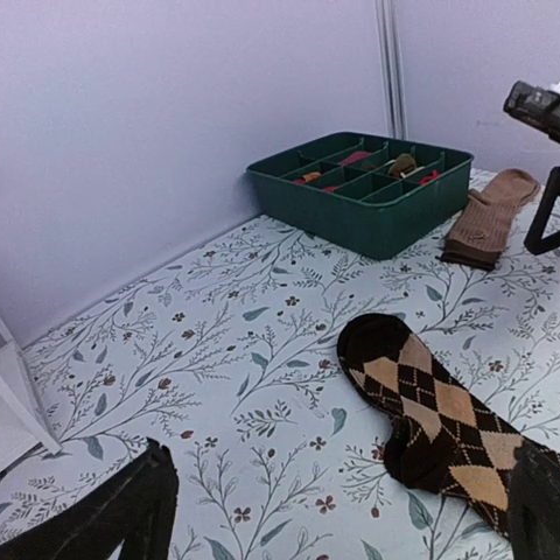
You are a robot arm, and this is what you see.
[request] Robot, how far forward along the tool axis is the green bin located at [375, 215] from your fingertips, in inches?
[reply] 15.0
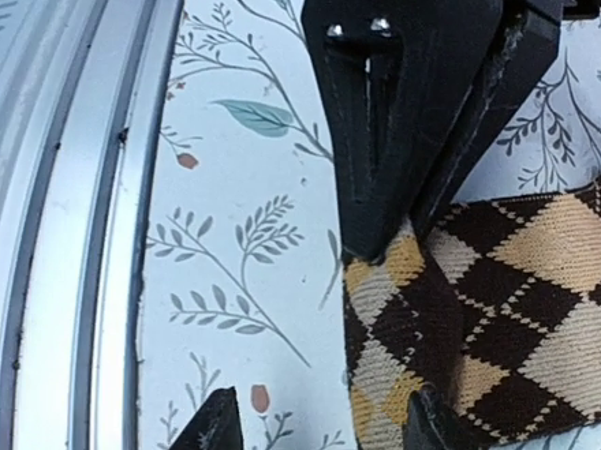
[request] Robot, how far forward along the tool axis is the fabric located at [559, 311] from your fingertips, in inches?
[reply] 1.3
